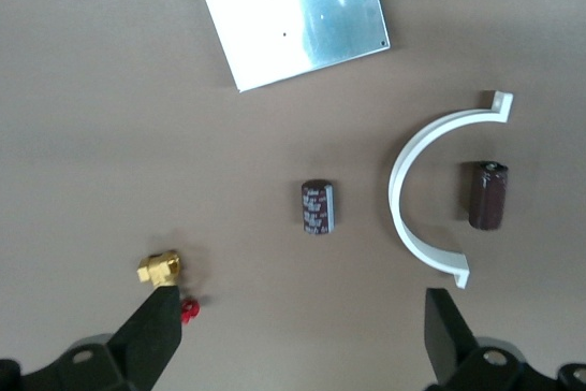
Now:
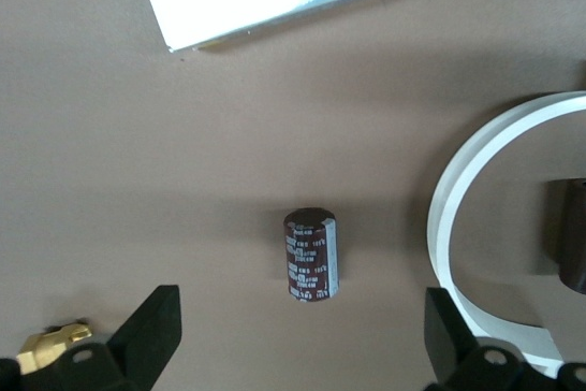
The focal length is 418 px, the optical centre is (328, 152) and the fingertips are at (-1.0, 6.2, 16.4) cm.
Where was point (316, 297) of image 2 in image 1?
[320, 232]
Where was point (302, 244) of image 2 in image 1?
[312, 200]
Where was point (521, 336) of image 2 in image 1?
[448, 259]
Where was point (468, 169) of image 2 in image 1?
[408, 157]
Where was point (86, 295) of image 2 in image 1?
[175, 235]
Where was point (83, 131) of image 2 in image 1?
[180, 133]
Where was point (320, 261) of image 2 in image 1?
[323, 210]
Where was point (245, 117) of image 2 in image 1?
[278, 124]
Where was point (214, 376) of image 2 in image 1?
[256, 285]
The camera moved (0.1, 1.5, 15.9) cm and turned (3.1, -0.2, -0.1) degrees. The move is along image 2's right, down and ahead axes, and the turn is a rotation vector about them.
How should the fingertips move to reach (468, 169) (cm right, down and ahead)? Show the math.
Same point in image 1: (408, 157)
Lens distortion: small
With the camera's turn undone = (408, 157) rotated by (-3.1, 0.2, 0.1) degrees = (410, 180)
Shift in x = 410 - 468 = -58 px
Pixels from centre = 410 - 328 = 82 px
Depth = (focal length * move right - pixels from centre * move ahead) / shift = (418 * 0.1 - 82 * 15.9) / (-58) = (41.8 - 1303.8) / (-58) = -1262 / (-58) = 21.8 cm
Right of the camera = (x - centre x) * depth / focal length = (468 - 328) * 21.8 / 418 = 7.3 cm
Down from the camera = (y - centre y) * depth / focal length = (169 - 152) * 21.8 / 418 = 0.9 cm
From the fingertips = (right, down, depth) - fingertips = (7.3, 0.9, 21.8) - (-1.0, 6.2, 16.4) = (8.3, -5.3, 5.4) cm
Is that point where the fingertips would close? no
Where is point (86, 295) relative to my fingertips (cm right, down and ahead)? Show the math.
Same point in image 1: (175, 235)
Lens distortion: small
With the camera's turn undone = (175, 235) rotated by (-3.1, 0.2, 0.1) degrees = (175, 258)
Shift in x = 175 - 86 = 89 px
Pixels from centre = 175 - 328 = -153 px
Depth = (focal length * move right - pixels from centre * move ahead) / shift = (418 * 0.1 - (-153) * 15.9) / 89 = (41.8 - (-2432.7)) / 89 = 2474.5 / 89 = 27.8 cm
Right of the camera ~ -16.3 cm
Down from the camera ~ 9.6 cm
From the fingertips = (right, down, depth) - fingertips = (-16.3, 9.6, 27.8) - (-1.0, 6.2, 16.4) = (-15.3, 3.4, 11.4) cm
Is that point where the fingertips would close? no
